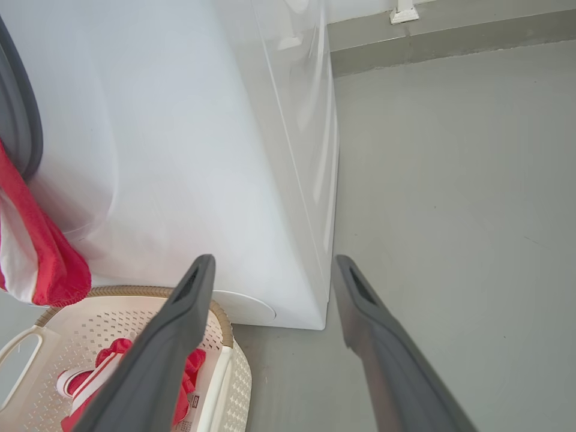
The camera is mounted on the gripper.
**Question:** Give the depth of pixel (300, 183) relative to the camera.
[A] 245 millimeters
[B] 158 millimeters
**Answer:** A

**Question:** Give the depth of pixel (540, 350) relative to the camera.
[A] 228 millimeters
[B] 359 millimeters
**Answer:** B

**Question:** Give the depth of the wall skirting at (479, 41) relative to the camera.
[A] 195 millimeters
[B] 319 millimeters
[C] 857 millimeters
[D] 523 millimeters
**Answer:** C

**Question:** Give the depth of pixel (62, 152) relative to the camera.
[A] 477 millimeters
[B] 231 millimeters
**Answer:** B

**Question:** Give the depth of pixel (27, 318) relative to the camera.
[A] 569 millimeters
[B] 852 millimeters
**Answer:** A

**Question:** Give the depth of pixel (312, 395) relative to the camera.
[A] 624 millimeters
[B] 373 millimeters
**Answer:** B

